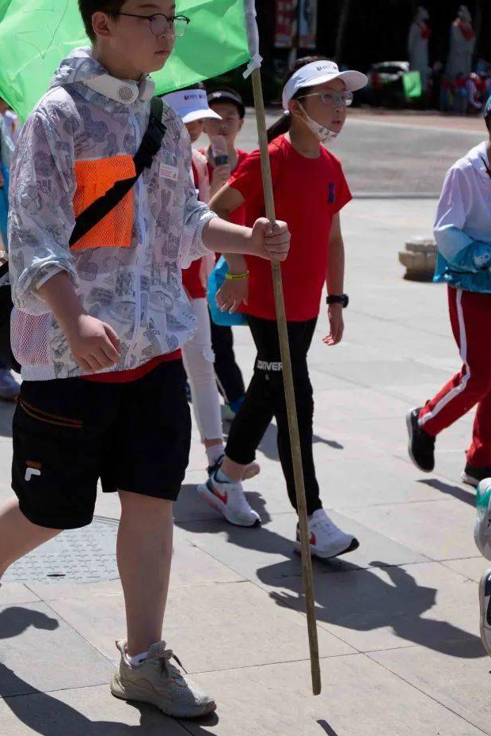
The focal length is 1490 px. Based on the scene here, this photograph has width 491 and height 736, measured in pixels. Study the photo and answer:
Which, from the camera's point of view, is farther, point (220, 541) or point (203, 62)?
point (220, 541)

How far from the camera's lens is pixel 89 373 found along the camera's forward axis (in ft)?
11.9

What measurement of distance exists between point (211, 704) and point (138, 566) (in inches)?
17.2

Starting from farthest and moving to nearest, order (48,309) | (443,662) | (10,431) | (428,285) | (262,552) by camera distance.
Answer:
1. (428,285)
2. (10,431)
3. (262,552)
4. (443,662)
5. (48,309)

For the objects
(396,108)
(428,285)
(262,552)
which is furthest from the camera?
(396,108)

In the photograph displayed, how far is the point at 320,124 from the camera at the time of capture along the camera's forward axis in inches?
213

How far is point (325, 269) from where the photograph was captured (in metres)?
5.79

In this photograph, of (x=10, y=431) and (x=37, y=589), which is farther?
(x=10, y=431)

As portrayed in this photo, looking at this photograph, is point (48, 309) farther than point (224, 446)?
No

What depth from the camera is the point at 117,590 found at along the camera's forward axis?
5.06m

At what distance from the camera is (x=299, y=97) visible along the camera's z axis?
540 centimetres

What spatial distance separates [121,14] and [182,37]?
1.63ft

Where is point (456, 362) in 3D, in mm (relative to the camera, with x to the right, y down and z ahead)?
(1302, -38, 9250)

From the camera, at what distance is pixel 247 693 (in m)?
4.28

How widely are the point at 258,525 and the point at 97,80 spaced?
261cm

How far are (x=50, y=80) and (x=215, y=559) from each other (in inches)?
83.7

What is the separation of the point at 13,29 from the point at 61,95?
616mm

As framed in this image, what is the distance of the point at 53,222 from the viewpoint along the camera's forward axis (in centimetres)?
362

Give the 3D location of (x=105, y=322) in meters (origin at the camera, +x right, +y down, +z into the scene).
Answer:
(-0.35, -0.11, 3.73)

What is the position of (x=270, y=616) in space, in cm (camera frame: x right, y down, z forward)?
(8, 81, 492)

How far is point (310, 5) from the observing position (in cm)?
3627

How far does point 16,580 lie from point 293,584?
3.17 ft

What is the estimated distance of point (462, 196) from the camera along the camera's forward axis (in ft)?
21.2
